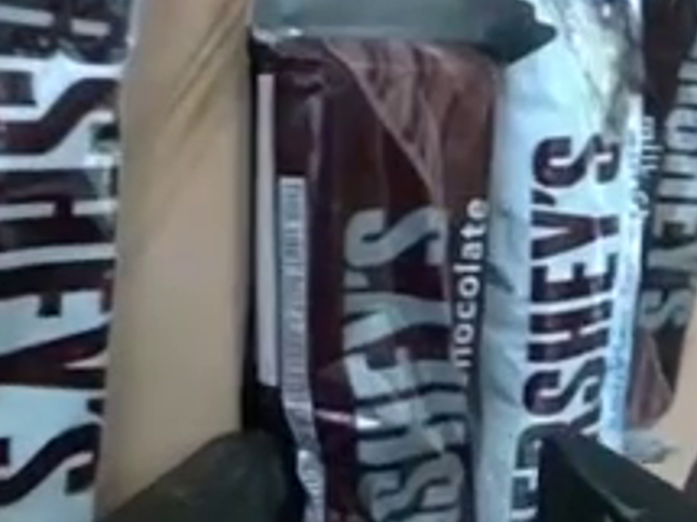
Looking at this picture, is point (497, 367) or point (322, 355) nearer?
point (322, 355)

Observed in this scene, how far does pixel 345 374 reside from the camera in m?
0.108

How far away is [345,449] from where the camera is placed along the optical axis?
11.0 centimetres

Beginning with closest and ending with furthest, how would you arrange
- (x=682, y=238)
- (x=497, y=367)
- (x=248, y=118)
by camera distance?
(x=248, y=118) → (x=497, y=367) → (x=682, y=238)

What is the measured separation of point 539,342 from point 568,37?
37 millimetres

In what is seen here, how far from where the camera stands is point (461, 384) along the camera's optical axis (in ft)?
0.404

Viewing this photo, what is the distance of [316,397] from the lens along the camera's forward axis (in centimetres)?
10.6

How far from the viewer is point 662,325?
0.164 metres

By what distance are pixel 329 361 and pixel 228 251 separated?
1.5 centimetres

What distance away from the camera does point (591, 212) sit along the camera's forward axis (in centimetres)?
13.2

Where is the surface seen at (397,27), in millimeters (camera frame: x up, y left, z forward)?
(23, -5, 107)

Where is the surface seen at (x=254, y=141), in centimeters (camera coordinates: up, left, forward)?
(1.2, 0.9, 10.3)

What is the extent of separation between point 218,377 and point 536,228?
0.151 ft

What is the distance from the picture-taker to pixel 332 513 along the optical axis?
0.362ft

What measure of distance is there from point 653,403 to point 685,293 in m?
0.018

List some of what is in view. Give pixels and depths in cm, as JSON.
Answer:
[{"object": "dark brown chocolate bar", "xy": [371, 397], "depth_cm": 11.1}]

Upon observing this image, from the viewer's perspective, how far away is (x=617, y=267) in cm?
13.8

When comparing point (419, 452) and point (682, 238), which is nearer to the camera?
point (419, 452)
